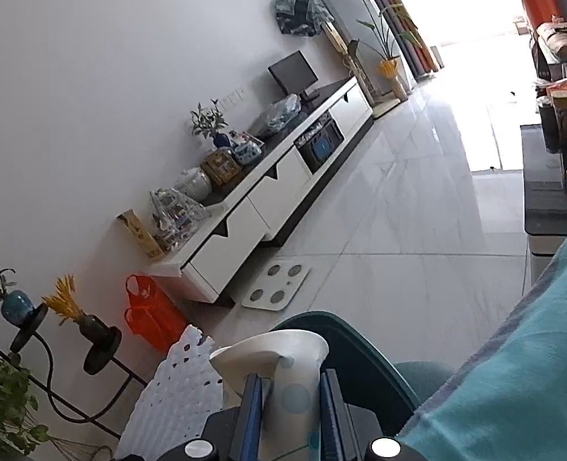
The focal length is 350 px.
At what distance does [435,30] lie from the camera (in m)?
3.003

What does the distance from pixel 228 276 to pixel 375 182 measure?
3.170 ft

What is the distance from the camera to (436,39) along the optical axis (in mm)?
3066

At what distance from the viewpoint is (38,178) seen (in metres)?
1.376

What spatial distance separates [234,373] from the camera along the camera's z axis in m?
0.117

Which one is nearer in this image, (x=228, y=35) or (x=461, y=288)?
(x=461, y=288)

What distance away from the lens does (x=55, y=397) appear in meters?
1.101

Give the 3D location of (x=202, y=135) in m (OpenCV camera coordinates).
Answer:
(-0.483, -0.588, 2.026)

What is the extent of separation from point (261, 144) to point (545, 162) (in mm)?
1617

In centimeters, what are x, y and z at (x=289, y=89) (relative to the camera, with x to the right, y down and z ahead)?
(4.0, -106.9, 248.0)

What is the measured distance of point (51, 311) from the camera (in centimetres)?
130.3

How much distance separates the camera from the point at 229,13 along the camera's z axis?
7.324 ft

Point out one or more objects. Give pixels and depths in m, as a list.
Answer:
- crushed paper cup [287, 417]: 0.098 m

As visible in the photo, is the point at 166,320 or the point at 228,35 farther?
the point at 228,35

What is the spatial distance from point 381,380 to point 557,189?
0.701 m

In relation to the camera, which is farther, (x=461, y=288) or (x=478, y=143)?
(x=478, y=143)

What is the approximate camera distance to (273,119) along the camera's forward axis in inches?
87.50

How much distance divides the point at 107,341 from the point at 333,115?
1.951m
